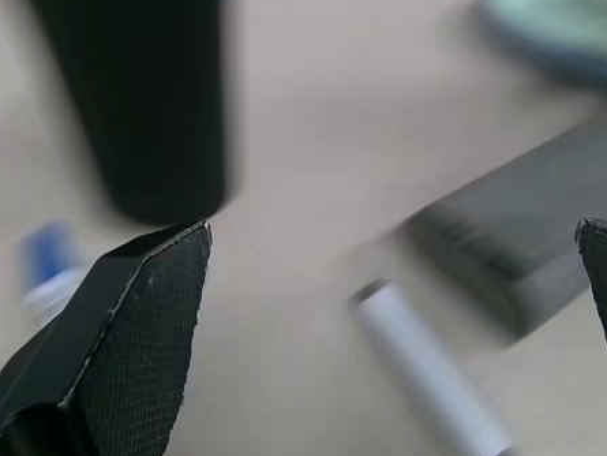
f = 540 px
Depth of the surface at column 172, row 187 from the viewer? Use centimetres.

22.4

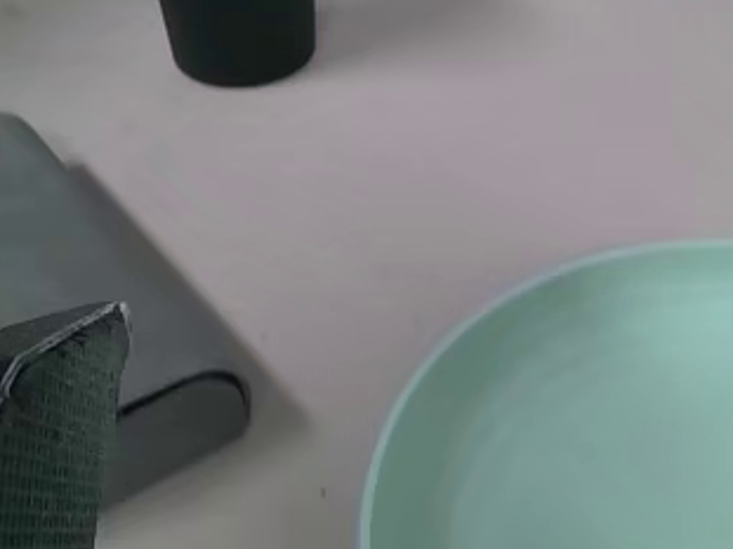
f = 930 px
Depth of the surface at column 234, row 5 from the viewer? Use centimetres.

35.2

